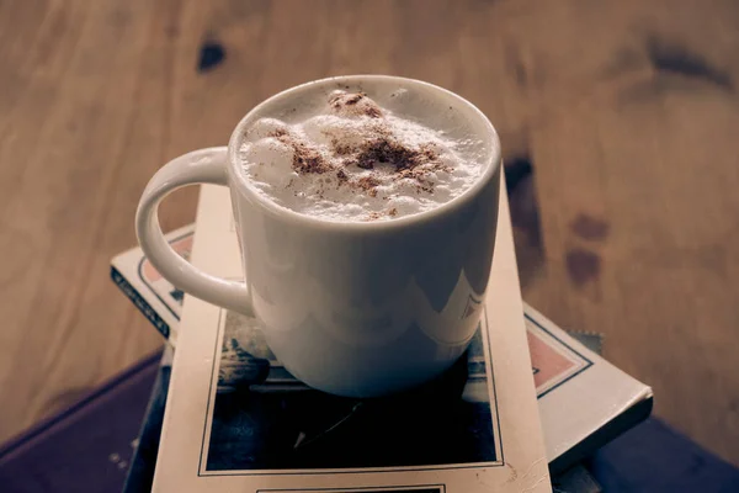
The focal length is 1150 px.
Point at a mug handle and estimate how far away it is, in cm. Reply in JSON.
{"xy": [161, 248], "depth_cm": 39.5}
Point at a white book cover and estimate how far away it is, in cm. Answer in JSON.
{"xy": [554, 365], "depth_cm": 42.6}
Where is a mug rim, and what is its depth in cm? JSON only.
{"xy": [360, 224], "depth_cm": 33.5}
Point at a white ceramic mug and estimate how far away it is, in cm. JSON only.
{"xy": [345, 265], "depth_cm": 34.3}
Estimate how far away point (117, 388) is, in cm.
49.4
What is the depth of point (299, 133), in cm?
37.8
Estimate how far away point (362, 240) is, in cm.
33.6
